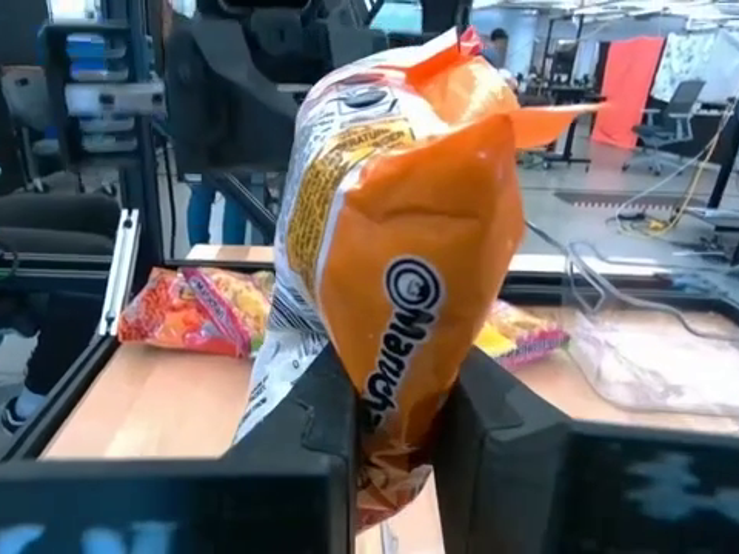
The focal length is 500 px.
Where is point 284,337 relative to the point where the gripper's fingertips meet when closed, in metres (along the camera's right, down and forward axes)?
(-0.021, -0.004, 0.007)

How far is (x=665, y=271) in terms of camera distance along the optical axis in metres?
0.715

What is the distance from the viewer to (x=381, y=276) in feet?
0.246

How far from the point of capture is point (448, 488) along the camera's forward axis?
0.078 meters

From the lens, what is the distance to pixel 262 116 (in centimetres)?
19.1

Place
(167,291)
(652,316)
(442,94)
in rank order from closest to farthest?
(442,94) → (167,291) → (652,316)

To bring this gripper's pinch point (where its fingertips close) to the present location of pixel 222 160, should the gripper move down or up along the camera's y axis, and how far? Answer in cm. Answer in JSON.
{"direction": "up", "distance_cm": 6.8}

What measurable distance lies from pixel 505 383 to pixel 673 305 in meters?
0.684

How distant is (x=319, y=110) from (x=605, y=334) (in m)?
0.568

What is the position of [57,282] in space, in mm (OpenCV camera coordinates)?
(-387, 7, 586)

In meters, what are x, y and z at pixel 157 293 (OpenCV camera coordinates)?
(-0.219, 0.017, 0.500)

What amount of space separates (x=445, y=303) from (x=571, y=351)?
0.512 m

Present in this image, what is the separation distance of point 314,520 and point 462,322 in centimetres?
4.4

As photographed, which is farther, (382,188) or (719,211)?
(719,211)

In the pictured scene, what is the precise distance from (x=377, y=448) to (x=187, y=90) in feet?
0.565

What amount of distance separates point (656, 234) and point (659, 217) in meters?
0.384

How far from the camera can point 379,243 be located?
2.92 inches

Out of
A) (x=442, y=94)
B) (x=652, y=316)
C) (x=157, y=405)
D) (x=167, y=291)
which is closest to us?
(x=442, y=94)

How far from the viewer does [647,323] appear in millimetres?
621

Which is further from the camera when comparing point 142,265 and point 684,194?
point 684,194

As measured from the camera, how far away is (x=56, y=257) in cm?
62.0

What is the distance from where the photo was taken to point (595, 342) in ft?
1.826

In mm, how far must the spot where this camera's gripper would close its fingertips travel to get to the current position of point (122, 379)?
405

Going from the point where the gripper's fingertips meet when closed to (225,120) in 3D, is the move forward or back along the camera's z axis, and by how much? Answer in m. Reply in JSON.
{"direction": "forward", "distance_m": 0.094}

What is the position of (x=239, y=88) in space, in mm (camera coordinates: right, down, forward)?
(-51, -74, 192)

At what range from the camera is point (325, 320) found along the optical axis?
3.37 inches

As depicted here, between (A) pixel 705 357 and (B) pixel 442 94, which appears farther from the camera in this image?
(A) pixel 705 357
